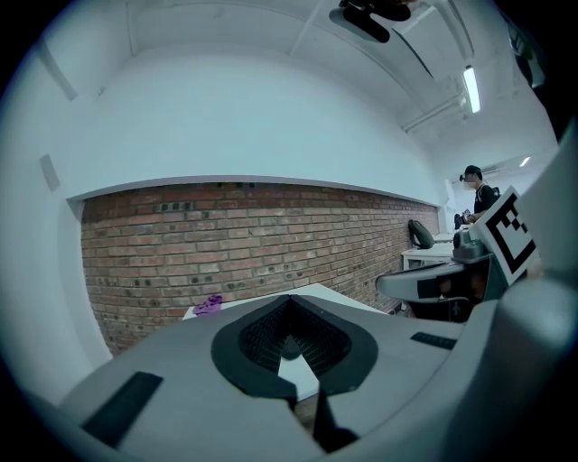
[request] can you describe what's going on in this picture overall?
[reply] it's a wide fisheye view of an indoor room, with parts of a gripper filling the bottom of the frame. there's a wall set back under a big white section, and a small purple item sits on a white surface in front of it. off to the right, a person in a dark cap stands near some equipment.
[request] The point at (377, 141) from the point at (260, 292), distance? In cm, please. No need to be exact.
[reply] 186
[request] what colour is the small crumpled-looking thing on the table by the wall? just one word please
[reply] purple
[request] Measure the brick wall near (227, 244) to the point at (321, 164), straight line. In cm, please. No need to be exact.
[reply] 78
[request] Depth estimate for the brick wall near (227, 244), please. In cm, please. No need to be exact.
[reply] 72
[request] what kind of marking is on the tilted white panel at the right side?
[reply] it has a black, blocky square pattern that looks like a printed fiducial marker.
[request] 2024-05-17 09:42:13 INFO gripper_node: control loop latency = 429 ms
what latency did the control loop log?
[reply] the log gives a control loop latency of 429 ms.
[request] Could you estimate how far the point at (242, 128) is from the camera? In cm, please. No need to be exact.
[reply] 66
